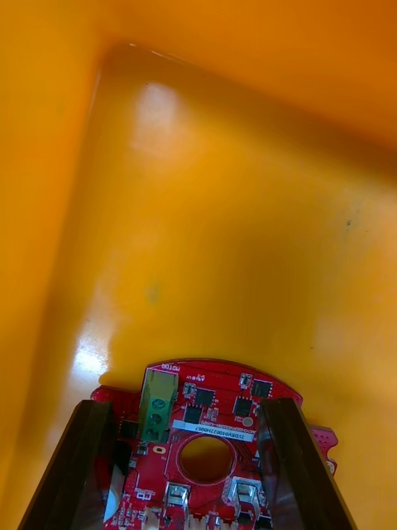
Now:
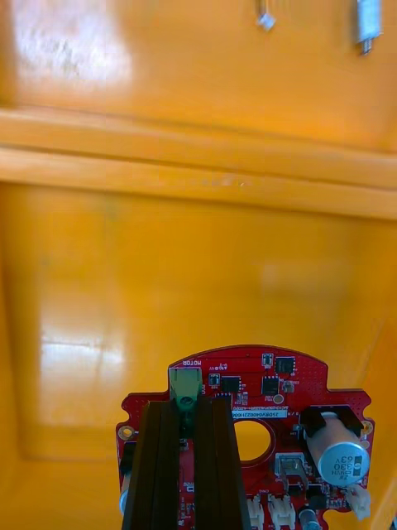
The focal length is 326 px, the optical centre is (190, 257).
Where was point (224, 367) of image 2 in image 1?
moved
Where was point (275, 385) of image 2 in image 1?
moved
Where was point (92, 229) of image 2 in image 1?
[300, 256]
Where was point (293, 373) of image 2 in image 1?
moved
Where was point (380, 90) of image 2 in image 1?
out of view
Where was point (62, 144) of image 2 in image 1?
out of view
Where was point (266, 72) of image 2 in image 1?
out of view
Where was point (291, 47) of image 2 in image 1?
out of view
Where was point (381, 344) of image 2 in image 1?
out of view
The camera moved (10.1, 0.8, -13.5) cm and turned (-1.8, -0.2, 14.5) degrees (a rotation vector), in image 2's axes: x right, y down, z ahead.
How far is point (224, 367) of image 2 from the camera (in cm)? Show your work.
In image 1: it moved, so can't triangulate
Depth by eye: about 12.6 cm
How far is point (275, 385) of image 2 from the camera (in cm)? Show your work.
In image 1: it moved, so can't triangulate
Depth by eye: about 12.8 cm
